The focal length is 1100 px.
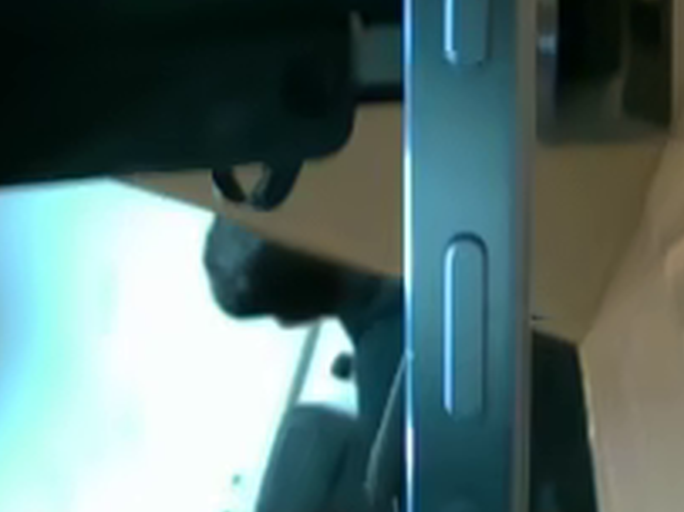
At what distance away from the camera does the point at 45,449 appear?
10.667 feet

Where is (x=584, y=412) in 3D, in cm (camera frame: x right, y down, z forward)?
(19.1, 12.2, 85.0)

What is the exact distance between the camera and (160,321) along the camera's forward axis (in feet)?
10.08

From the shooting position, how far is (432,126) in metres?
0.07

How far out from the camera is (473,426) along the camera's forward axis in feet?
0.25

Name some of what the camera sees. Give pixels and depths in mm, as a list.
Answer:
- phone [466, 69]: 70 mm

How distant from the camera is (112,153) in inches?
6.16

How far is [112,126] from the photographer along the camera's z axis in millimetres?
156

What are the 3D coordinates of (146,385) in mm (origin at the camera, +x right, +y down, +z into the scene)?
(-527, 352, 3153)

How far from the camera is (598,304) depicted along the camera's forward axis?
34.93 inches

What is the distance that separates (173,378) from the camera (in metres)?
3.14
